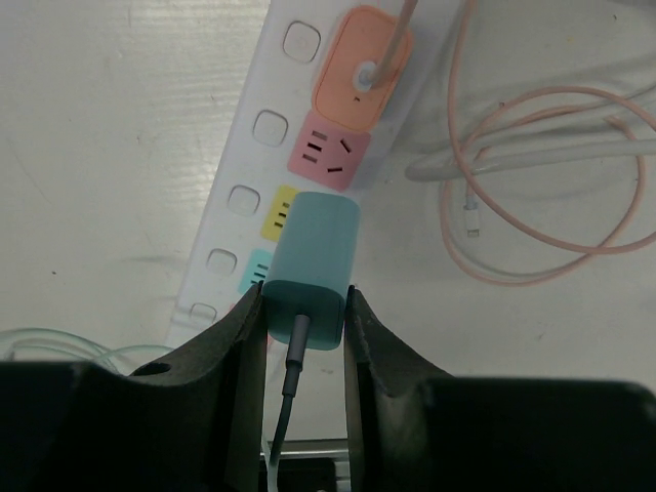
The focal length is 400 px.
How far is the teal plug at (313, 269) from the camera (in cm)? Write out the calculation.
True size ≈ 2.6 cm
Endpoints: (272, 263), (350, 276)
Size in pixels = sqrt((350 - 272)^2 + (276 - 263)^2) = 79 px
Distance from the camera = focal length * true size / size in pixels = 400 * 2.6 / 79 = 13.2 cm
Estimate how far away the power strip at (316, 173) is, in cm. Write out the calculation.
True size ≈ 7.5 cm
Endpoints: (227, 145), (366, 189)
Size in pixels = sqrt((366 - 227)^2 + (189 - 145)^2) = 146 px
Distance from the camera = focal length * true size / size in pixels = 400 * 7.5 / 146 = 20.5 cm
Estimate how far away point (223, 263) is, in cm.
23.4
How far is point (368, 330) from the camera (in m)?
0.10
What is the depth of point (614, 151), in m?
0.23
